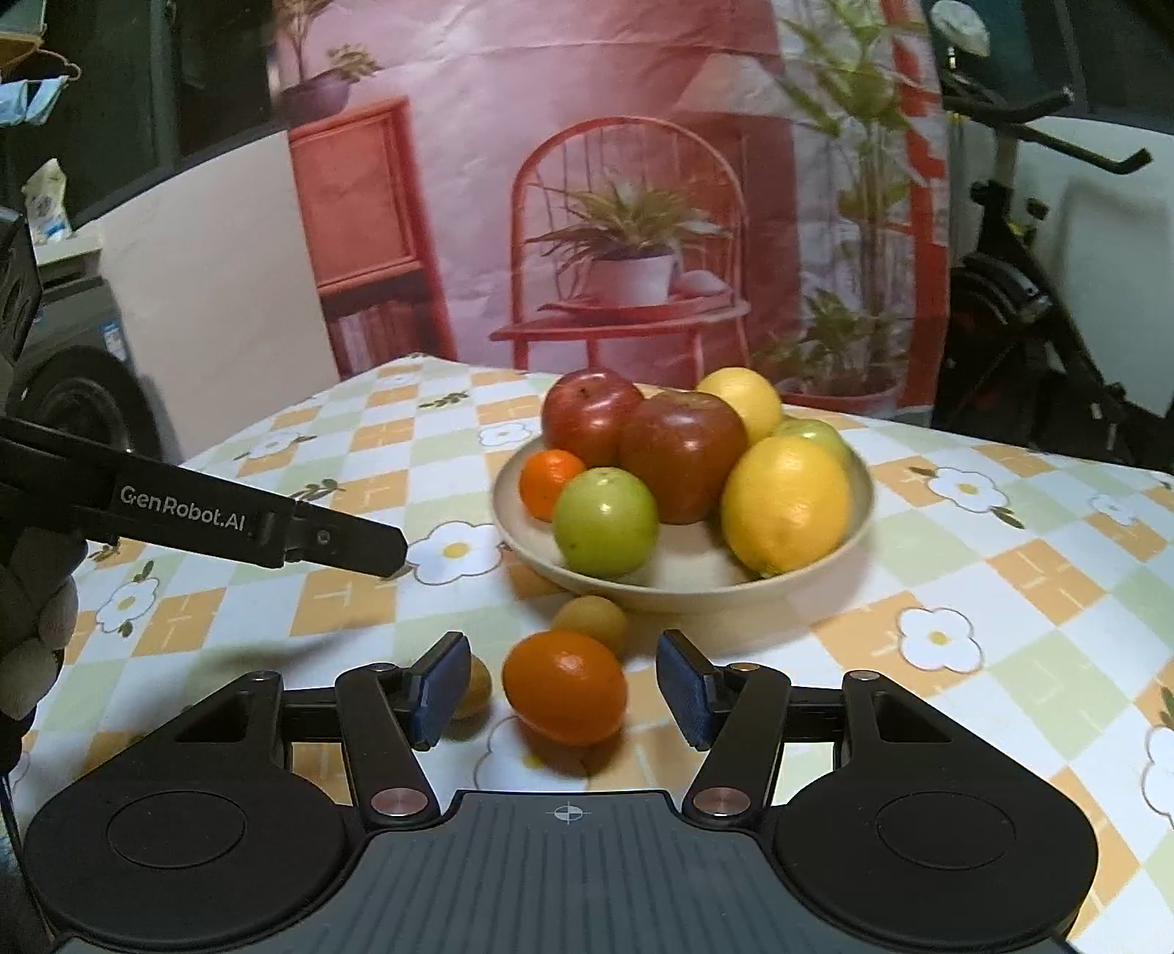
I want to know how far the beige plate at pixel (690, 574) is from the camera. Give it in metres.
0.235m from the camera.
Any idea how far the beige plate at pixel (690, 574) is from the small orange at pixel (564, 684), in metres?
Best guess: 0.100m.
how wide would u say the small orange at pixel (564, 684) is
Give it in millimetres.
It's about 39mm across.
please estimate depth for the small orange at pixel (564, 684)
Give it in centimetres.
I'd estimate 15.5cm.
